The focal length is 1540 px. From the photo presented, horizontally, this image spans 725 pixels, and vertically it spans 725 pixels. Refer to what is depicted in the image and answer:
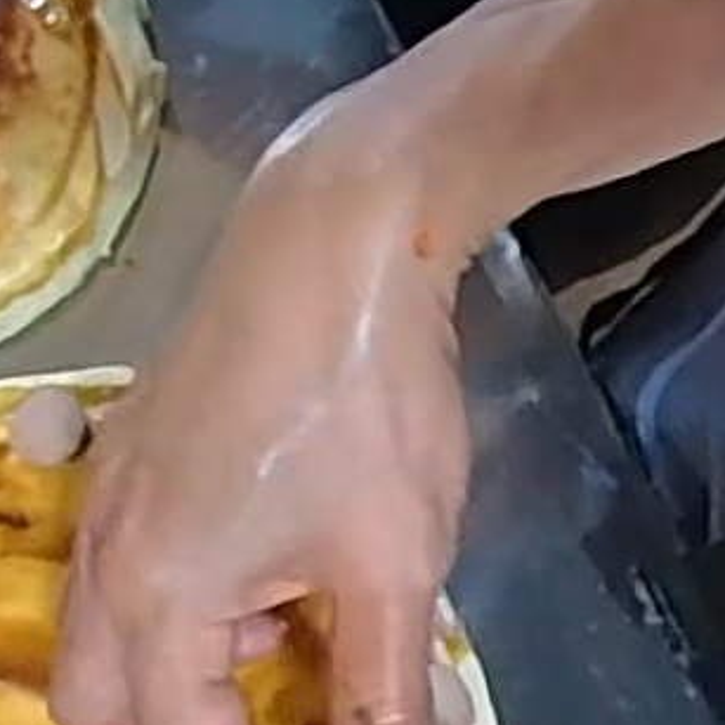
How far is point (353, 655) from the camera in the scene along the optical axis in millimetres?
300

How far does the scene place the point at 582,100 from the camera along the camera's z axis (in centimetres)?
28.5

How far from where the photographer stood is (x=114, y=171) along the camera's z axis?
470mm

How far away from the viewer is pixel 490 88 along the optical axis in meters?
0.279

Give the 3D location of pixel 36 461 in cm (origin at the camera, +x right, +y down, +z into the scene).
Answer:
(-9.1, 2.8, 42.7)

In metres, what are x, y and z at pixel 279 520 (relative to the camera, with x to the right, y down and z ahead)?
(-0.015, 0.028, 0.278)

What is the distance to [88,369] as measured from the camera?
0.451 metres

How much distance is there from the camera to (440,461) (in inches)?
11.19

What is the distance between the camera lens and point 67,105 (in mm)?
473

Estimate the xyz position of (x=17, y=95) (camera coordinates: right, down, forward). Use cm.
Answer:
(-10.9, -8.4, 47.5)

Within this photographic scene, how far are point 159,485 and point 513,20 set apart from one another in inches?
4.26

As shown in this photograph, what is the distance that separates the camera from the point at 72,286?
46.2 centimetres

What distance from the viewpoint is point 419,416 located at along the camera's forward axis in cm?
28.0

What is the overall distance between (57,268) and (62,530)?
82mm
